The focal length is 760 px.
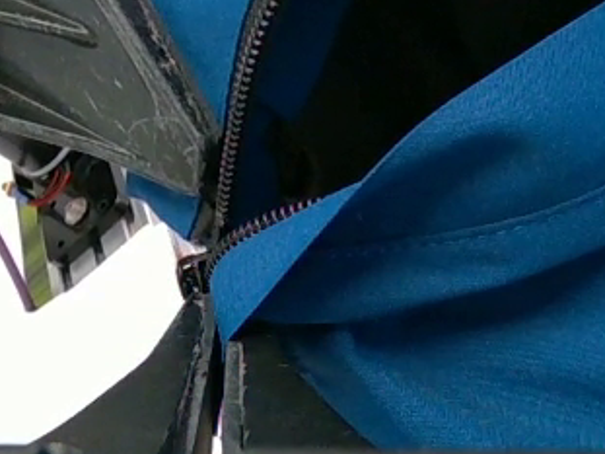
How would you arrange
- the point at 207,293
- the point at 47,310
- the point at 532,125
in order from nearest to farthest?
the point at 207,293 < the point at 532,125 < the point at 47,310

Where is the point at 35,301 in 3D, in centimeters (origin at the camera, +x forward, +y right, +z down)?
(49.4, -17.6, 4.9)

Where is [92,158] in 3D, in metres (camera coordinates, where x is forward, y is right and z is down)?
(0.516, -0.145, -0.047)

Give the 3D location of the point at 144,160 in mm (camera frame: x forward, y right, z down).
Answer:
(146, -30, -13)

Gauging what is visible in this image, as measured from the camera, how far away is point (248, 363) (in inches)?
4.13

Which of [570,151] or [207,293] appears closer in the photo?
[207,293]

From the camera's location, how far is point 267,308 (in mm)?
140

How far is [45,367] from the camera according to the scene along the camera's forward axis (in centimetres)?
45.5

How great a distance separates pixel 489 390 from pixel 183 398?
0.102 metres

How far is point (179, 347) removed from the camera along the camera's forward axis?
0.365 feet

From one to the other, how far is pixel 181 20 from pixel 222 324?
0.188 ft

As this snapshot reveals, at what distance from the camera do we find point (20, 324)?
1.616ft

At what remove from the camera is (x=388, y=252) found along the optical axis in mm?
162

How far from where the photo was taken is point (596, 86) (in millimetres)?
174

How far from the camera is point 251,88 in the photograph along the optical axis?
0.145m

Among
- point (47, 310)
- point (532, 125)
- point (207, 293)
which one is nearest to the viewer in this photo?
point (207, 293)

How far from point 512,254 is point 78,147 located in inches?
3.82

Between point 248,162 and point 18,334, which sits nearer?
point 248,162

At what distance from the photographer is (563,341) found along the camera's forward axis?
0.605ft

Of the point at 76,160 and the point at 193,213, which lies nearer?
the point at 193,213

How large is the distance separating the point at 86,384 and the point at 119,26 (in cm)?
32.7

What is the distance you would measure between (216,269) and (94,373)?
12.56 inches

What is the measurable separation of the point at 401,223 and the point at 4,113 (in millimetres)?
87
